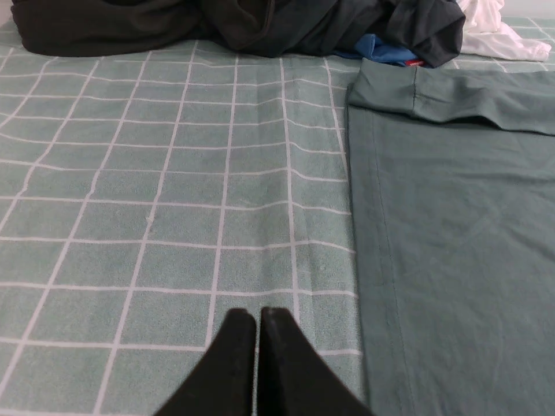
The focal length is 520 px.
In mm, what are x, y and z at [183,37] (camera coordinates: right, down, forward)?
(-105, -191, 583)

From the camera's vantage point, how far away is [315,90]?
50.9 cm

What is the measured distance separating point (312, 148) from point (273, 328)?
0.332 metres

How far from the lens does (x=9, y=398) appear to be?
0.235m

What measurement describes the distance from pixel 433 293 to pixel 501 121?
228 mm

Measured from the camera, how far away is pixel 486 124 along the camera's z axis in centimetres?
47.2

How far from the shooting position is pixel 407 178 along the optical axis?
0.401m

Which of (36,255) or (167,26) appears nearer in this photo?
(36,255)

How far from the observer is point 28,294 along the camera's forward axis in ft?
0.935

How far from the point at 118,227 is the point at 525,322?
248 mm

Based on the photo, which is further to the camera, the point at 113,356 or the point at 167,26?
the point at 167,26

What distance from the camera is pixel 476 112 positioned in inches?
18.22

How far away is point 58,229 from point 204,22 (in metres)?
0.333

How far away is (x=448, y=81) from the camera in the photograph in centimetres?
52.0

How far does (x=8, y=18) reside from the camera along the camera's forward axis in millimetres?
654

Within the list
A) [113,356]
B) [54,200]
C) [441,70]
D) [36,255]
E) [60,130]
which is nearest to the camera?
[113,356]

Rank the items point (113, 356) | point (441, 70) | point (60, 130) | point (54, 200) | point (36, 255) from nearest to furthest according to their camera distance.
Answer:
point (113, 356)
point (36, 255)
point (54, 200)
point (60, 130)
point (441, 70)

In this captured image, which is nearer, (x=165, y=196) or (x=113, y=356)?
(x=113, y=356)

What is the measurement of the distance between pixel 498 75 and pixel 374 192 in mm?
271

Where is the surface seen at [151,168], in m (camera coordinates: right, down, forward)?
(-0.095, -0.030, 0.389)

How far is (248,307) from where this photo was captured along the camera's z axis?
289 millimetres

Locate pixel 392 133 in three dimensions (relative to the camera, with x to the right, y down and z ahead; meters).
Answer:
(0.098, -0.064, 0.453)

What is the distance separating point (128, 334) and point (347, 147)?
0.241 m
